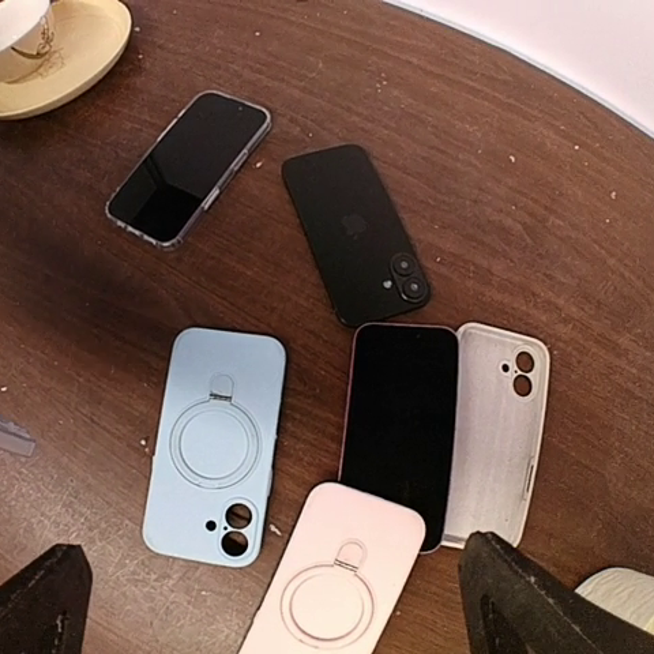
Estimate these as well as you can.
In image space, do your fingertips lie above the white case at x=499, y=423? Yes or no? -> No.
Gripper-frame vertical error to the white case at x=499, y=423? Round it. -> Down by 9 centimetres.
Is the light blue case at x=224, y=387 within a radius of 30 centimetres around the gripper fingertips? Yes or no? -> Yes.
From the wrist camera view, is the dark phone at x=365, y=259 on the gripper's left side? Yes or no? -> No.
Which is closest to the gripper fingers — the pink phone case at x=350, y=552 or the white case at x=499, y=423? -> The pink phone case.
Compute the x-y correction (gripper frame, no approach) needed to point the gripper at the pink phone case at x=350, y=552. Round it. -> Right by 5 centimetres, down by 14 centimetres.
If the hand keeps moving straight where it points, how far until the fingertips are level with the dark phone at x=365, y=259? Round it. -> 25 centimetres.
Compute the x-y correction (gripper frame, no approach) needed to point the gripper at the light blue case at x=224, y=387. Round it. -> Left by 3 centimetres, down by 7 centimetres.
